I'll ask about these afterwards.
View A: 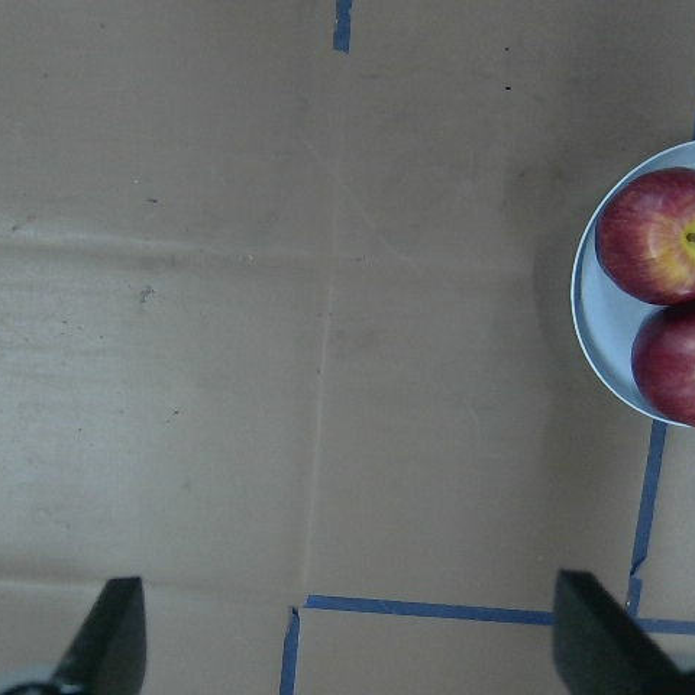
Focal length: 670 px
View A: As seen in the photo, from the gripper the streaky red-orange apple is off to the right.
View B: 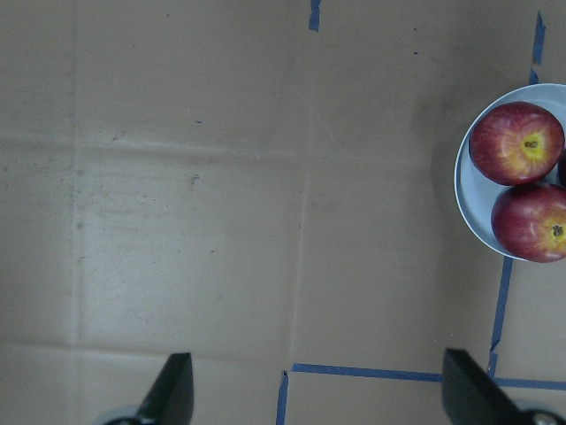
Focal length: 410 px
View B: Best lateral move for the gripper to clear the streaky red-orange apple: left.
